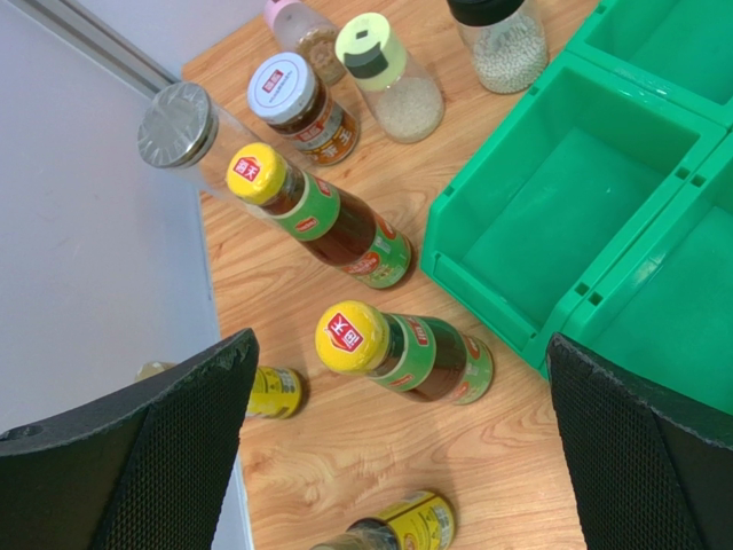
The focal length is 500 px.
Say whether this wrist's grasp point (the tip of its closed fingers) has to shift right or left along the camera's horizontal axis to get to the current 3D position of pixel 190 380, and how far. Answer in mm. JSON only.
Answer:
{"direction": "left", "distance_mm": 47}

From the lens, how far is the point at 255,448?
450 millimetres

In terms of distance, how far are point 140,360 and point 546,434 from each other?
13.87 inches

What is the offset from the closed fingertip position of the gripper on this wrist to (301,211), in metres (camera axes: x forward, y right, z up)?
(0.149, -0.048, 0.057)

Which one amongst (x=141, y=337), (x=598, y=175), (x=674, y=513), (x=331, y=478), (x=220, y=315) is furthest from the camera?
(x=220, y=315)

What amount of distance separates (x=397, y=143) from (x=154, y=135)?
0.206 meters

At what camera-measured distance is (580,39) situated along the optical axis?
323 millimetres

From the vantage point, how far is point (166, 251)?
54.7cm

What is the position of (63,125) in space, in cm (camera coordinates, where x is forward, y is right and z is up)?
(50.0, -29.2, 14.5)

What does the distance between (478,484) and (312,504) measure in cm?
14.4

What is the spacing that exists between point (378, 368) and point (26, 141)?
41.2 centimetres

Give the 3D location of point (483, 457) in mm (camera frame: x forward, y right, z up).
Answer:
(358, 87, -135)

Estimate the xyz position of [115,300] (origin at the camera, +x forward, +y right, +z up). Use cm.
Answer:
(46.4, -22.7, -2.4)

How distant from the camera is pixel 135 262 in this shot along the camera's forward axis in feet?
1.653

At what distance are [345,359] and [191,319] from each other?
361 mm

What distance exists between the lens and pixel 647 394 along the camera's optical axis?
3.61 inches

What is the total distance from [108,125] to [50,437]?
564 millimetres

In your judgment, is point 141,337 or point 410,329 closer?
point 410,329

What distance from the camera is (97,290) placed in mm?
454

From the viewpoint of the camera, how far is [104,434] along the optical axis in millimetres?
77

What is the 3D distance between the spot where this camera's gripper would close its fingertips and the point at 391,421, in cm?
26.8

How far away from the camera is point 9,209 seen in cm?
41.8

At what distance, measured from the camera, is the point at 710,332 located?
308 mm

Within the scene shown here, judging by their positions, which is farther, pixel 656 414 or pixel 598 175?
pixel 598 175

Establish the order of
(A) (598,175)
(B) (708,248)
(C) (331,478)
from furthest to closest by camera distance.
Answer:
(C) (331,478) > (A) (598,175) > (B) (708,248)

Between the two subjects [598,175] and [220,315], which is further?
[220,315]

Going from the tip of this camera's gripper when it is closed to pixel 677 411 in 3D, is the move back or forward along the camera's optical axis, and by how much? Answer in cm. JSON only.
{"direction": "back", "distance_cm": 6.6}
